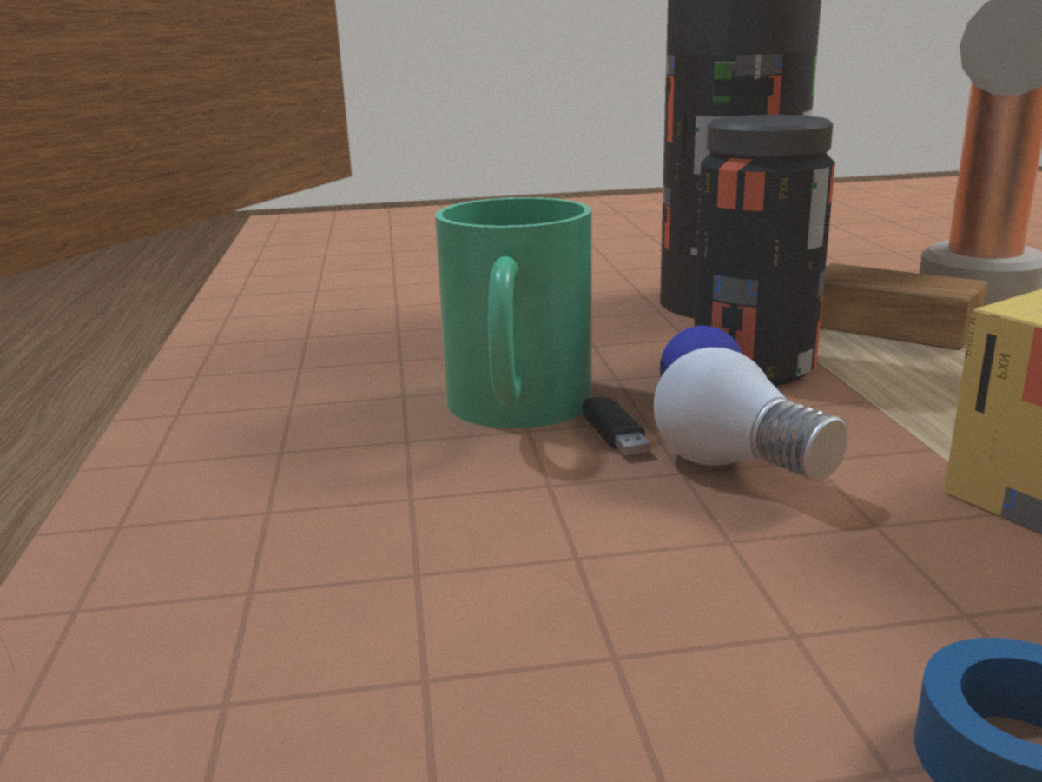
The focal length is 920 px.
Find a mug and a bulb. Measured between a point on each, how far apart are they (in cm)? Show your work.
Mug: at (537, 309), depth ≈ 40.9 cm
Bulb: at (742, 417), depth ≈ 35.4 cm
Offset in the image plane ≈ 9.0 cm
Depth offset = 40.9 - 35.4 = 5.5 cm
Distance = √(offset in the image plane² + depth offset²) = √(9.0² + 5.5²) = 10.5 cm
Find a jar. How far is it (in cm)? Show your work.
Pixel: (766, 237)
Opposite edges: (697, 242), (826, 253)
Apparent span = √((826 - 697)² + (253 - 242)²) = 129 px
Physical span ≈ 6.1 cm
Distance from the camera = focal length × physical span / apparent span = 920 × 6.1 / 129 = 43.5 cm
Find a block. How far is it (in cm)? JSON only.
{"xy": [900, 305], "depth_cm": 51.9}
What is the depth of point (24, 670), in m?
0.275
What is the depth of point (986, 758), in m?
0.209
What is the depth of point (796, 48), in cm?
51.7
